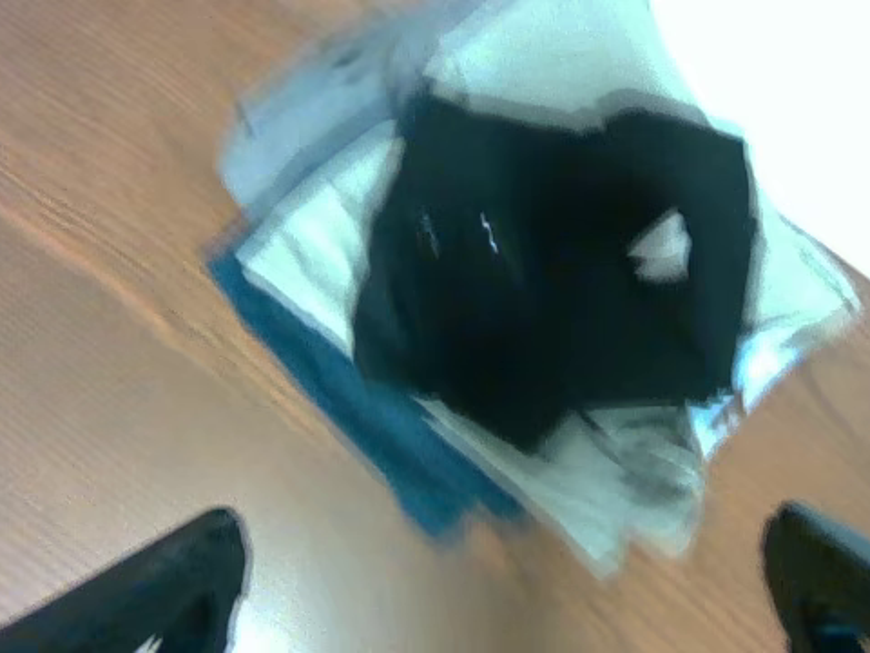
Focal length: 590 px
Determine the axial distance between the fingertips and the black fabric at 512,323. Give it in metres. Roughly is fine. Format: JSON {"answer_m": 0.20}
